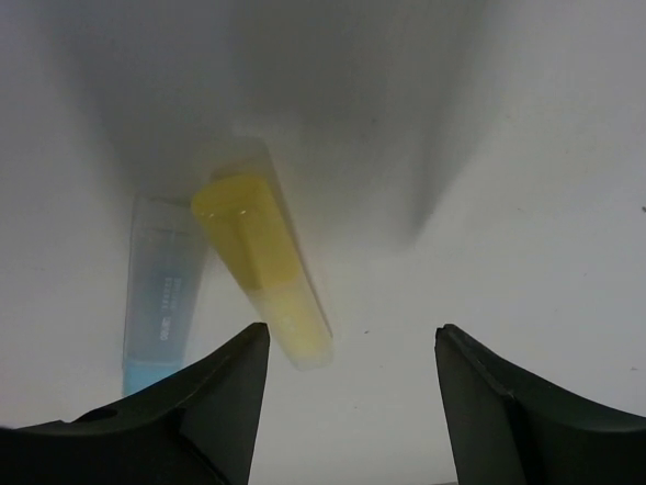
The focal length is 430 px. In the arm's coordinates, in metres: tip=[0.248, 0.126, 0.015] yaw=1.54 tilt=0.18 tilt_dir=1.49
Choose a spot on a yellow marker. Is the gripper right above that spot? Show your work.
Yellow marker: at (237, 211)
Spot straight below the gripper: (335, 258)
Error right in the image ≈ -0.031 m
Error up in the image ≈ 0.036 m
Image right, in the arm's axes = (cos(yaw), sin(yaw)) = (cos(1.54), sin(1.54)) = (0.031, 1.000)
Image up, in the arm's axes = (-sin(yaw), cos(yaw)) = (-1.000, 0.031)
Move = error right · image right + error up · image up = -0.031 · (0.031, 1.000) + 0.036 · (-1.000, 0.031) = (-0.037, -0.030) m
Goal = tip + move = (0.248, 0.126) + (-0.037, -0.030) = (0.211, 0.096) m
Distance to move = √((-0.037)² + (-0.030)²) = 0.048 m
Lined up (within 0.02 m)? 0.048 ≥ 0.02, so no
